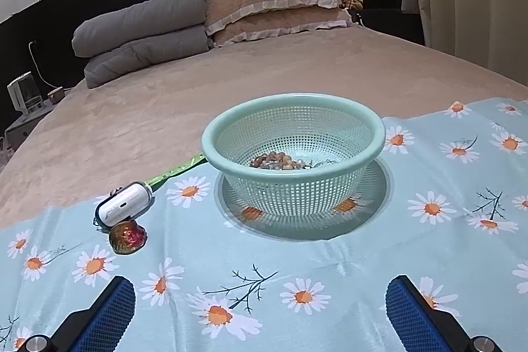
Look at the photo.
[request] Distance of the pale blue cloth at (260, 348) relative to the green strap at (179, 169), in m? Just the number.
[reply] 0.296
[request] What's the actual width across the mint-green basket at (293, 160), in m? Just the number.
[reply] 0.173
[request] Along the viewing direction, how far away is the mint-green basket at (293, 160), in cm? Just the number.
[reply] 43.3
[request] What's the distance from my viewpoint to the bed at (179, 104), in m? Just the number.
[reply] 0.713
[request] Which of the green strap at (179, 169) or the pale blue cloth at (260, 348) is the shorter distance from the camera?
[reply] pale blue cloth
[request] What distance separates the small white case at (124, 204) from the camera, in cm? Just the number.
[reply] 38.0
